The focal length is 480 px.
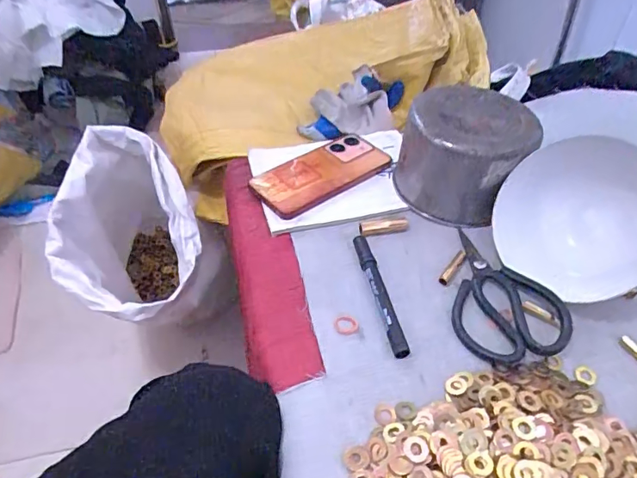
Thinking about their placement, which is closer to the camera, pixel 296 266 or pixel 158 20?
pixel 296 266

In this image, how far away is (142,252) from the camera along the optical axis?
980 millimetres

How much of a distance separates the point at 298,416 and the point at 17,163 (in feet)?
3.123

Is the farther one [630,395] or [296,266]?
[296,266]

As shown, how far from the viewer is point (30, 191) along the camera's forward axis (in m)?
1.049

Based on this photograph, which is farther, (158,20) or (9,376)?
(158,20)

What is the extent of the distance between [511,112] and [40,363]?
0.885 m

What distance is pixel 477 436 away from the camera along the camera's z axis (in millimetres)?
331

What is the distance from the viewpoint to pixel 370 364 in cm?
39.2

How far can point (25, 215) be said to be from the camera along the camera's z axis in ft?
3.419

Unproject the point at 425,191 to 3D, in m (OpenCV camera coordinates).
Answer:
(0.111, -0.049, 0.500)

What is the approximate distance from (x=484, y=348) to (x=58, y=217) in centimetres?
57.5

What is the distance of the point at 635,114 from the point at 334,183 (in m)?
0.407

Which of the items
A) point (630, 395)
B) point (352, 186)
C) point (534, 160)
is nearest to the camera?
point (630, 395)

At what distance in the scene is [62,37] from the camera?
2.961 ft

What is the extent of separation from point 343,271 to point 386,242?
61mm

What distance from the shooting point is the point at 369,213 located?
1.681 ft

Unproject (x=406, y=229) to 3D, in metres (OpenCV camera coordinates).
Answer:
(0.092, -0.009, 0.502)

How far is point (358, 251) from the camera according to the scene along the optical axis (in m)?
0.474

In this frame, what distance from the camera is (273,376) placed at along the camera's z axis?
15.11 inches

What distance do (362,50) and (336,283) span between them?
0.525 metres

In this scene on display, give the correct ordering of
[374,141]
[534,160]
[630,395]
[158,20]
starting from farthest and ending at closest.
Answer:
[158,20], [374,141], [534,160], [630,395]

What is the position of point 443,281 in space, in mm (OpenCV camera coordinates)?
(118, 40, 453)
